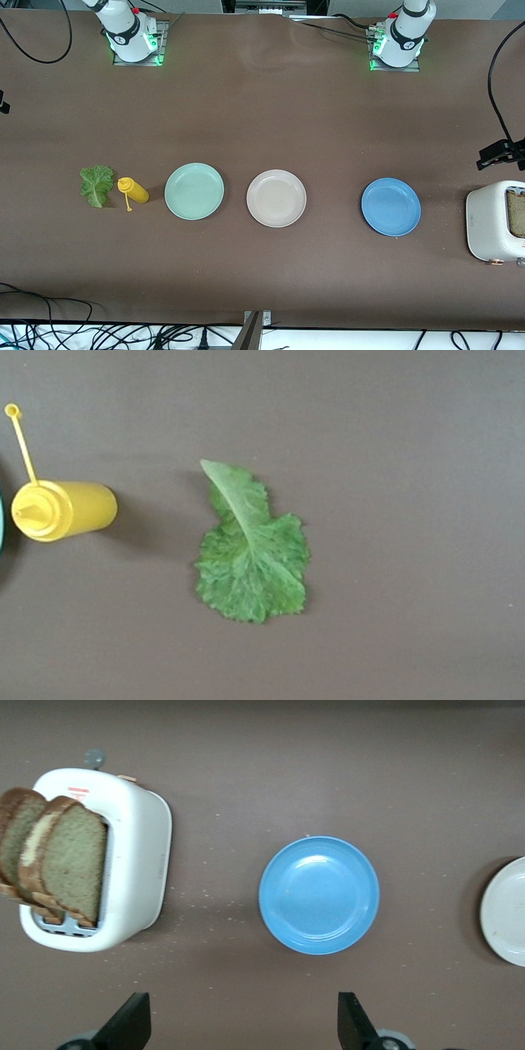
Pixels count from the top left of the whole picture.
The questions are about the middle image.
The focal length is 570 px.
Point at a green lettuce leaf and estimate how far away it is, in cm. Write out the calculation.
Pixel: (251, 544)
Endpoints: (248, 621), (257, 479)
Apparent size = sqrt((257 - 248)^2 + (621 - 479)^2) = 142 px
Actual size: about 14.3 cm
Depth = focal length * actual size / apparent size = 570 * 14.3 / 142 = 57.4 cm
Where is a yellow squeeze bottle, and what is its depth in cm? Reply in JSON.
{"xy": [68, 510], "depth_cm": 44.4}
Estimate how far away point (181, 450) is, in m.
0.564
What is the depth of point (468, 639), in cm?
58.9
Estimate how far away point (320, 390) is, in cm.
54.9
